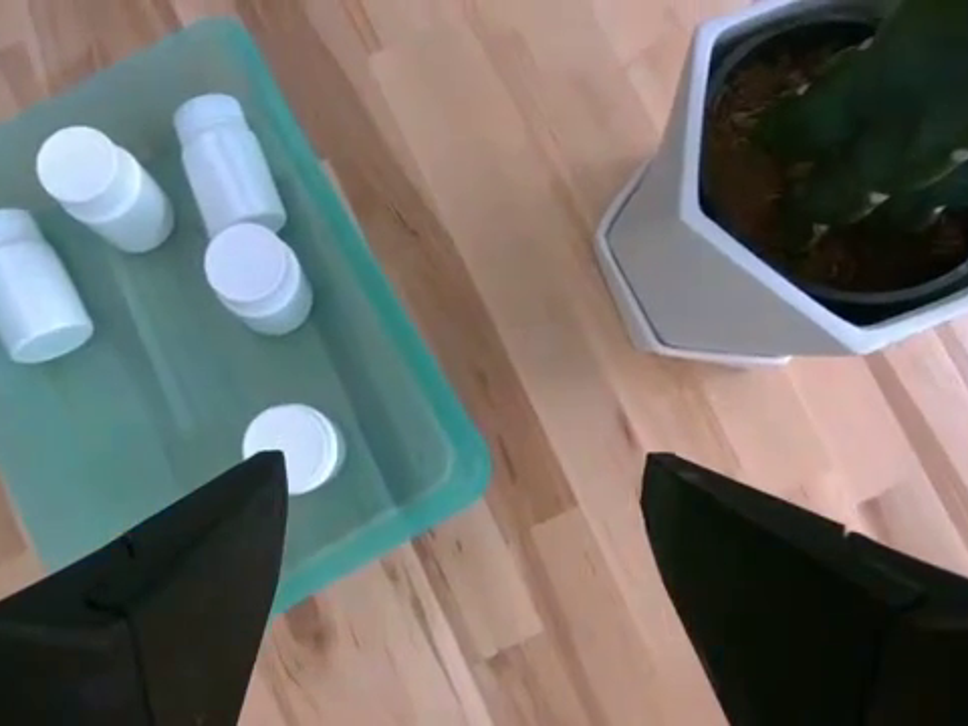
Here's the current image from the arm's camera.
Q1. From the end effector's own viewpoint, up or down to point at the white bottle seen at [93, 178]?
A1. up

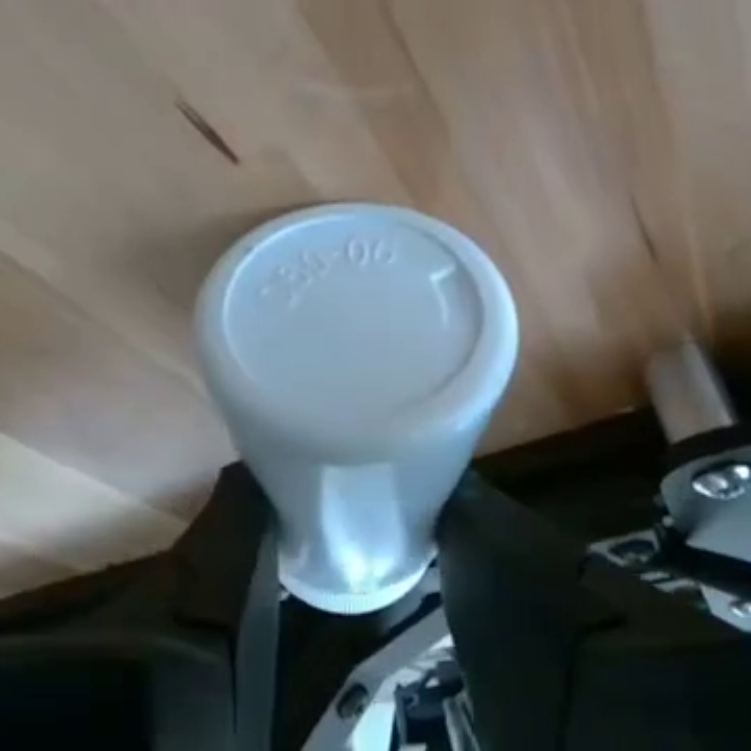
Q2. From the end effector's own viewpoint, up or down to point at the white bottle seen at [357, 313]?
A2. up

